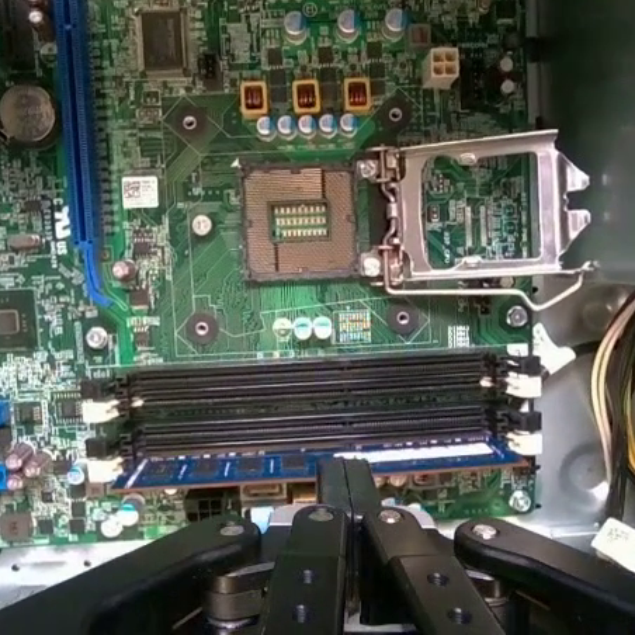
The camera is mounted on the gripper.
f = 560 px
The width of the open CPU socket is 5.4 centimeters.
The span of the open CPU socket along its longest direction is 11.7 centimeters.
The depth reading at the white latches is 19.6 centimeters.
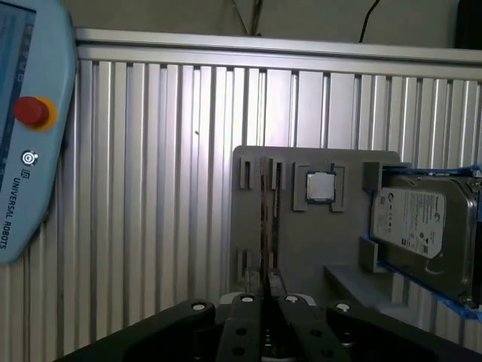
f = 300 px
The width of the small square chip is 3.3 centimeters.
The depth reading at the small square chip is 34.9 centimeters.
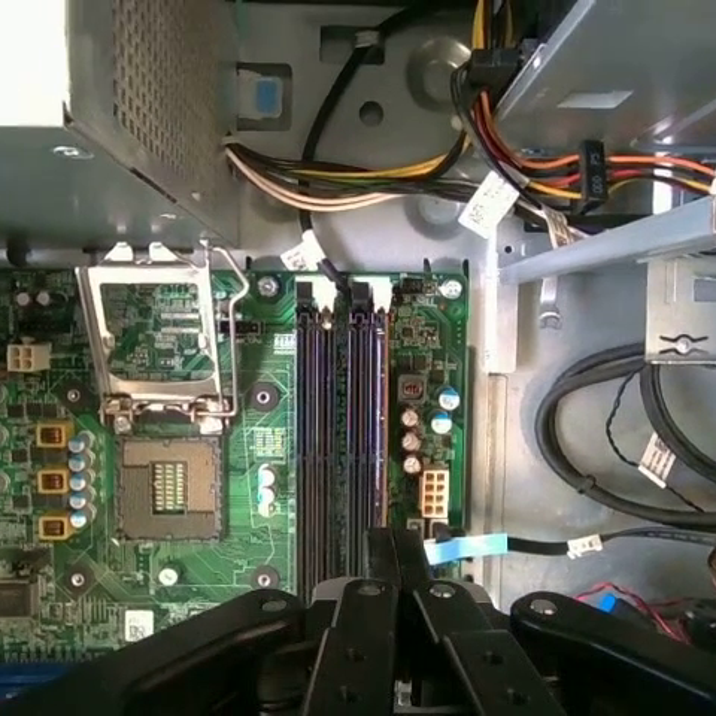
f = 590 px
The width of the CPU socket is 4.0 centimeters.
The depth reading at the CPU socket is 23.6 centimeters.
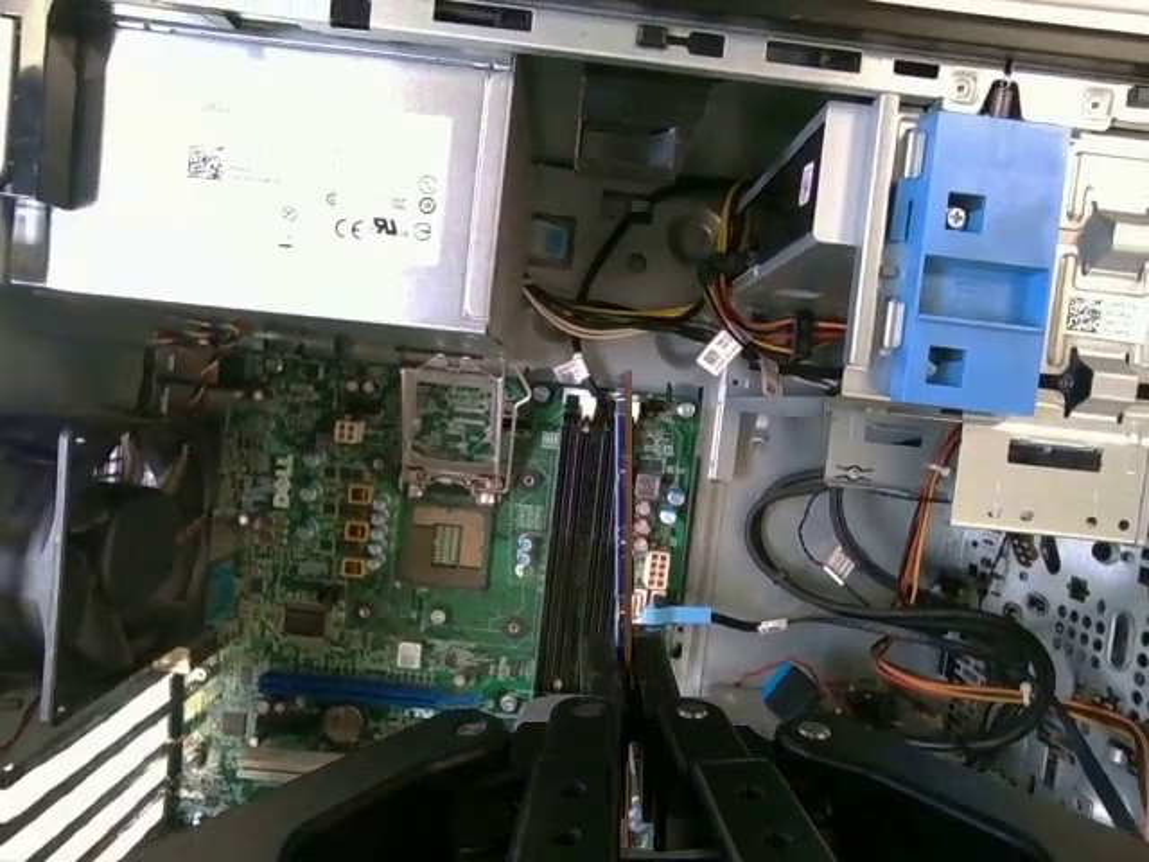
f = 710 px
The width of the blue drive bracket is 4.6 centimeters.
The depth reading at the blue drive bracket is 19.9 centimeters.
